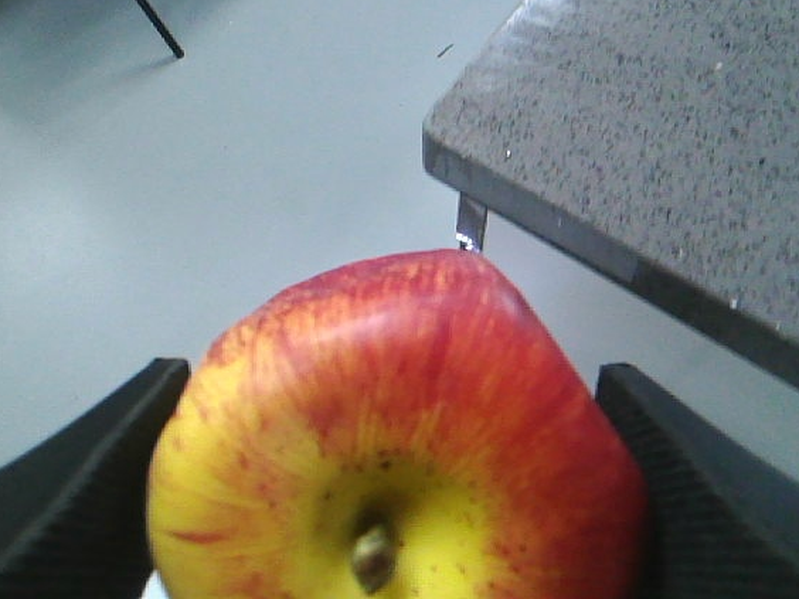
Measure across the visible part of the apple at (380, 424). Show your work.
Actual size ~ 5.9 cm
Edge pixels: (167, 424), (608, 424)
Size in pixels = 608 - 167 = 441 px
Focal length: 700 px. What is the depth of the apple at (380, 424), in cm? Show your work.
Depth = focal length * actual size / size in pixels = 700 * 5.9 / 441 = 9.4 cm
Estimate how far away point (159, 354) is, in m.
1.200
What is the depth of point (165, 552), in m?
0.087
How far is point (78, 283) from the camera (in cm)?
126.6
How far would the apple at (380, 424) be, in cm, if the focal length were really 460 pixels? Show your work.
Depth = focal length * actual size / size in pixels = 460 * 5.9 / 441 = 6.2 cm
